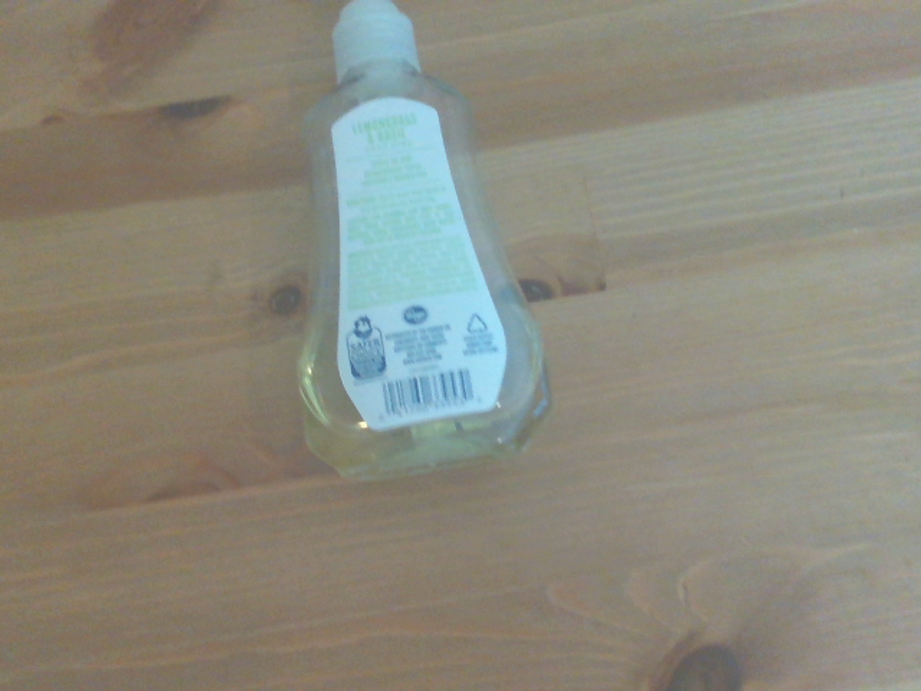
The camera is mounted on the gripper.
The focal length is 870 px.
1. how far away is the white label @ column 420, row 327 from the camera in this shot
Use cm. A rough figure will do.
It's about 26 centimeters away.
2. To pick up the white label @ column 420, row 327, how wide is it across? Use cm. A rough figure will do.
Maybe 4 centimeters.
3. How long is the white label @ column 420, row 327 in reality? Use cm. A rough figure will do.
11 centimeters end to end.
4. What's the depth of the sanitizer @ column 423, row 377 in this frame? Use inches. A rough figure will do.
Looks like 10 inches.
